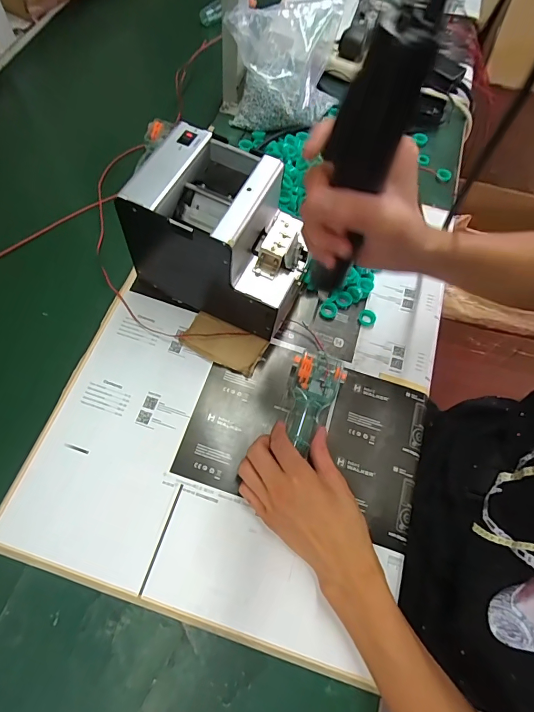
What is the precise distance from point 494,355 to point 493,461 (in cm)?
41.4

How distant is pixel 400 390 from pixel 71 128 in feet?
3.20

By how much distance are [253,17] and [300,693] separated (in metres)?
0.78

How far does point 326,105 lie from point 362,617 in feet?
2.37

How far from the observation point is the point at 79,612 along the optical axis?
36.0 centimetres

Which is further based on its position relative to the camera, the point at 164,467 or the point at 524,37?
the point at 524,37

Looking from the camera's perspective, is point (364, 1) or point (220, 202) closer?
point (220, 202)

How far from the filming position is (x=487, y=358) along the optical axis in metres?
0.83

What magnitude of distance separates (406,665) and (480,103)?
842mm

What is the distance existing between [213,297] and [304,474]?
248 mm

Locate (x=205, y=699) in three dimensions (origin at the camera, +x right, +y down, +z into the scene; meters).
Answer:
(-0.053, 0.296, 0.346)

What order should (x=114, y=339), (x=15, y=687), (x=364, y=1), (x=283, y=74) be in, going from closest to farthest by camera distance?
(x=15, y=687), (x=114, y=339), (x=283, y=74), (x=364, y=1)

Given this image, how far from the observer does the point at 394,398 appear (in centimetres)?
48.6

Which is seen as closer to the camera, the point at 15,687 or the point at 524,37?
the point at 15,687

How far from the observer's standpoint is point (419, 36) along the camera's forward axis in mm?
203

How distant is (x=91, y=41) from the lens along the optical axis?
931 mm

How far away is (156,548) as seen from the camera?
0.39 m

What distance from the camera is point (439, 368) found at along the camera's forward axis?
903 mm

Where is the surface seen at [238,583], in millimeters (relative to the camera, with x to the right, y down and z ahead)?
(-28, 219, 388)

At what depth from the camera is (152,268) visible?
0.48 metres

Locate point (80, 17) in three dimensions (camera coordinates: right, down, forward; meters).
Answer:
(-0.409, -0.739, 0.880)

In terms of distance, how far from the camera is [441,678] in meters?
0.34

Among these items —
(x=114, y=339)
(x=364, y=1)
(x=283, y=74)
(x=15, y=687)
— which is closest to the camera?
(x=15, y=687)
